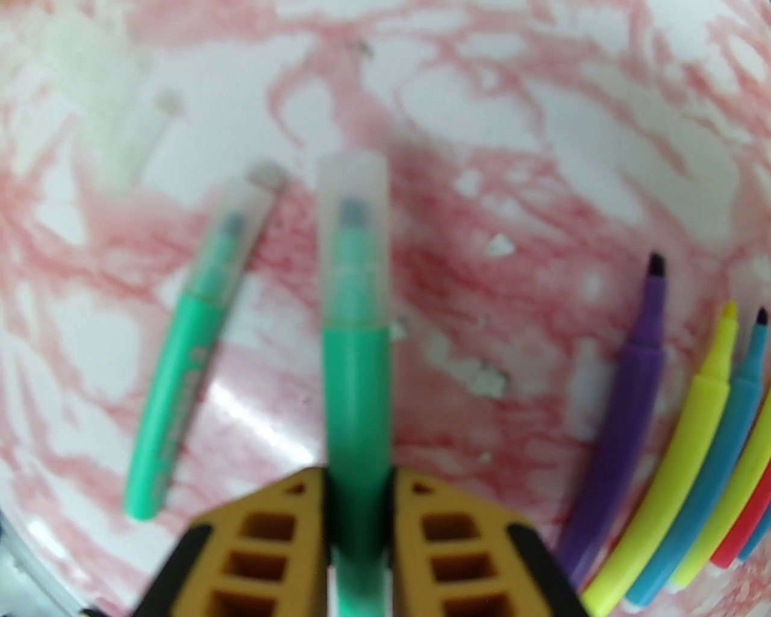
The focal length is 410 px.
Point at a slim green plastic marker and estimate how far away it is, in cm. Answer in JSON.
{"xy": [354, 236], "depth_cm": 7.8}
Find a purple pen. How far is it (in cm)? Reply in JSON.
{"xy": [641, 361], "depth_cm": 8.6}
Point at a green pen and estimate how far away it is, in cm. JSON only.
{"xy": [237, 223], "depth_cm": 10.8}
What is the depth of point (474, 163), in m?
0.105
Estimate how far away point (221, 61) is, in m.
0.118
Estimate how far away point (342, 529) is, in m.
0.081
